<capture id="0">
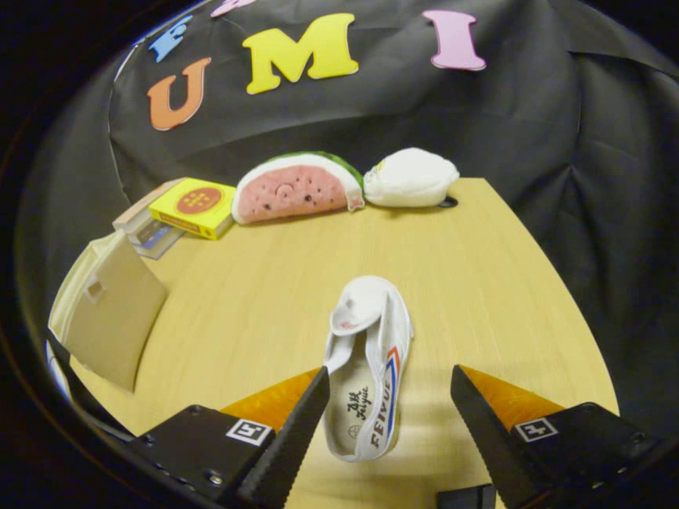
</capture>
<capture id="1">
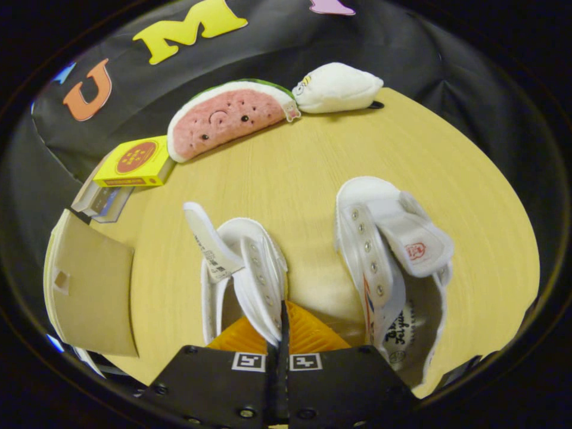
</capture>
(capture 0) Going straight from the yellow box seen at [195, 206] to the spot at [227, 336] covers 0.431 m.
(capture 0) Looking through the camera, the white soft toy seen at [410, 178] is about 0.437 m away.
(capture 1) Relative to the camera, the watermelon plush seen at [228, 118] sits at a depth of 0.320 m.
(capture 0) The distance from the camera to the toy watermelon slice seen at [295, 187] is 0.493 m.
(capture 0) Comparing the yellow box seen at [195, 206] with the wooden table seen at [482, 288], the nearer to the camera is the wooden table.
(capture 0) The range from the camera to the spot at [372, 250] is 0.411 m.
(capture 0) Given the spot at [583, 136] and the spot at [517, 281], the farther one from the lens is the spot at [583, 136].
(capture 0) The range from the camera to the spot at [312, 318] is 0.310 m.
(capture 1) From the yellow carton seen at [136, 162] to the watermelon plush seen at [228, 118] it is 0.287 m.
